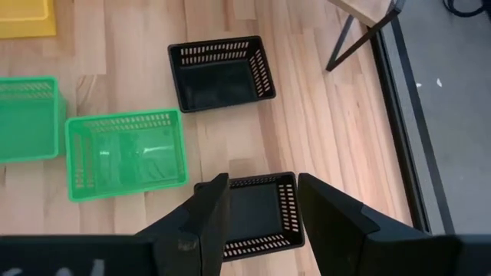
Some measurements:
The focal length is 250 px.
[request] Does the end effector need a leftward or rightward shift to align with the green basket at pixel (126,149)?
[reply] Left
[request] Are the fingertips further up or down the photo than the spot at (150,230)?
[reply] Up
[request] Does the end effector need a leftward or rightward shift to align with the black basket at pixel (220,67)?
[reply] Left
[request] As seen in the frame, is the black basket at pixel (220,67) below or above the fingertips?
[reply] Above
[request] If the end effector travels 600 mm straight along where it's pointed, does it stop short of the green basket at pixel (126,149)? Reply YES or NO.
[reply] NO
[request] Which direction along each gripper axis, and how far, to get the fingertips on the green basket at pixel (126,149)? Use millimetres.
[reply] Left by 195 mm, down by 96 mm and forward by 265 mm
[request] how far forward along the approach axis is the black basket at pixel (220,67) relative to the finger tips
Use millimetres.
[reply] Around 373 mm
